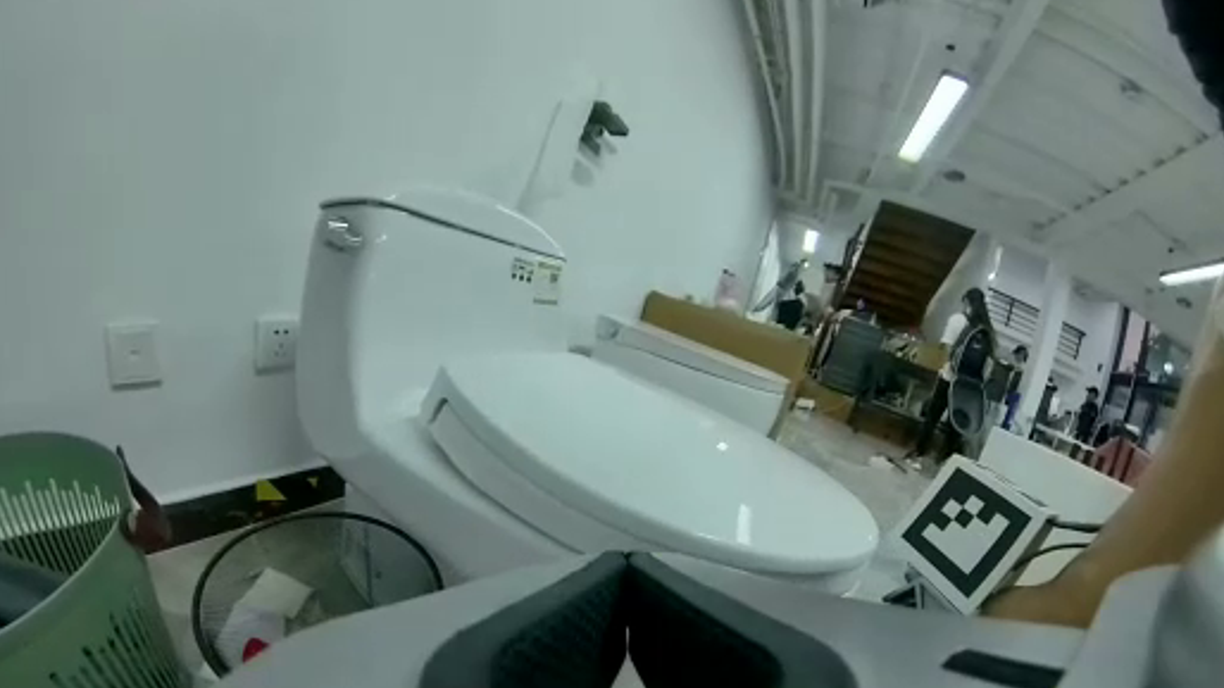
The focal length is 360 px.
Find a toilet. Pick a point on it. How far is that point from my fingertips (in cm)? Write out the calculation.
Where the fingertips would meet: at (649, 546), depth ~ 11.0 cm
Toilet: at (710, 379), depth ~ 110.2 cm
Forward = object depth - fingertip depth = 110.2 - 11.0 = 99.2 cm
Right of the fingertips ~ 26.2 cm
Down from the fingertips ~ -6.0 cm
Distance = sqrt(forward**2 + right**2 + down**2) = sqrt(99.2**2 + 26.2**2 + (-6.0)**2) = 102.8 cm
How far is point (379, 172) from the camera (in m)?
0.549
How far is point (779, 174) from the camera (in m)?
3.718
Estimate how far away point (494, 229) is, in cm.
48.5
